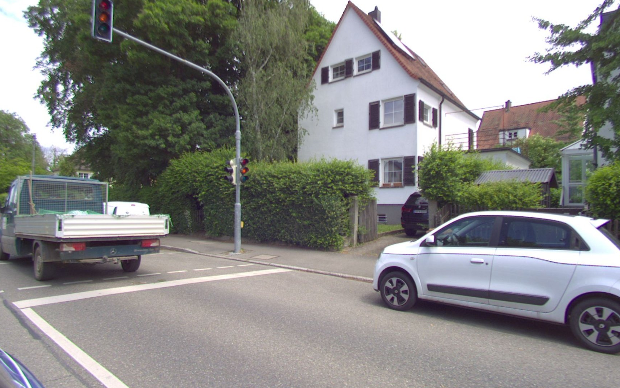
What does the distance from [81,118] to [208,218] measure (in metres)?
17.7

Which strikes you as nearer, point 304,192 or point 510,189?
point 510,189

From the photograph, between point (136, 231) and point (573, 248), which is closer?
point (573, 248)

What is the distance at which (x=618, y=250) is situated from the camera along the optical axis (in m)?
4.05

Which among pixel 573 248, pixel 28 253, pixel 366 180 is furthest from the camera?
pixel 366 180

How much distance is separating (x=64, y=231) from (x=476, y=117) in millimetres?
22859

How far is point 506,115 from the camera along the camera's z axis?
3841cm

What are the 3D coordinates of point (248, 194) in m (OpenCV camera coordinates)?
(-2.41, 0.03, 14.06)

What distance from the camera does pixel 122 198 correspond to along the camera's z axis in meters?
9.31

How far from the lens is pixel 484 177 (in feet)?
36.7

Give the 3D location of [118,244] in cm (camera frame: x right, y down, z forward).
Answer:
(-320, 81, 598)

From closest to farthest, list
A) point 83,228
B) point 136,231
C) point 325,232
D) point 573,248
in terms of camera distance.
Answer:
point 573,248, point 83,228, point 136,231, point 325,232

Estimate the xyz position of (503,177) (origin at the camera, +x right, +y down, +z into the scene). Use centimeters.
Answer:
(575, -49, 1075)

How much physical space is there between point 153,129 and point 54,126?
48.9 feet

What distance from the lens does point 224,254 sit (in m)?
12.1

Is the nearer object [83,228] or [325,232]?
[83,228]

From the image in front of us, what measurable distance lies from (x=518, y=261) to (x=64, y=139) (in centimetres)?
3520

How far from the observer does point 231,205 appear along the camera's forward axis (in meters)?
14.8

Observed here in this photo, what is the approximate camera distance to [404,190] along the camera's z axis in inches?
663

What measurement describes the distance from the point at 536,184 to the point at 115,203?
11.2m

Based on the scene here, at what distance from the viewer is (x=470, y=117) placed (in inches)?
878

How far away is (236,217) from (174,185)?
4651mm

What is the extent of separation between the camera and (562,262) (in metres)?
4.21
